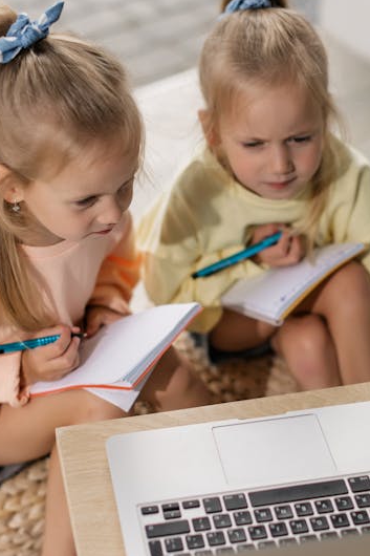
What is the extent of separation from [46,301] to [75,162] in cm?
25

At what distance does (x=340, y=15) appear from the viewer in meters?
2.45

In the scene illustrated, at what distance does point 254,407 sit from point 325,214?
1.55ft

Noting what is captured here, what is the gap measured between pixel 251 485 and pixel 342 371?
20.1 inches

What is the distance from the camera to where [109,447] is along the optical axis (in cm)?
105

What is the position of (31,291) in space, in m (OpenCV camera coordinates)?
(-0.19, 0.02, 1.26)

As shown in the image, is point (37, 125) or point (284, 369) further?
point (284, 369)

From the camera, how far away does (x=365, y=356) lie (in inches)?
57.9

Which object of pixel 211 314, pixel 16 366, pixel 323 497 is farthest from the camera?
pixel 211 314

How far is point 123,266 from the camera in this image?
57.6 inches

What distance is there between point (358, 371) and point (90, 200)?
524 mm

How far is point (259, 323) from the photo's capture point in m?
1.54

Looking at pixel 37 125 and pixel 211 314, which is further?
pixel 211 314

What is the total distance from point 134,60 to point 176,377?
1277mm

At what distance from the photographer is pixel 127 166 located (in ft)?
3.80

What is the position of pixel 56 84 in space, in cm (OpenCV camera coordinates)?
(-14, -21, 111)

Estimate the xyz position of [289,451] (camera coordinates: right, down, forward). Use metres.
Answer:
(0.11, 0.18, 1.05)

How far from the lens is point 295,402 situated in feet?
3.67

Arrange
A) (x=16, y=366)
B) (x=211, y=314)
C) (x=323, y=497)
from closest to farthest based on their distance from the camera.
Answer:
(x=323, y=497), (x=16, y=366), (x=211, y=314)

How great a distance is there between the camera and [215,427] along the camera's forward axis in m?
1.08

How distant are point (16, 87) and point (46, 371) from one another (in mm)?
358

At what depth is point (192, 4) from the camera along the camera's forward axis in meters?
2.68

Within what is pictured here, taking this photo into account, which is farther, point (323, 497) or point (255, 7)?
point (255, 7)
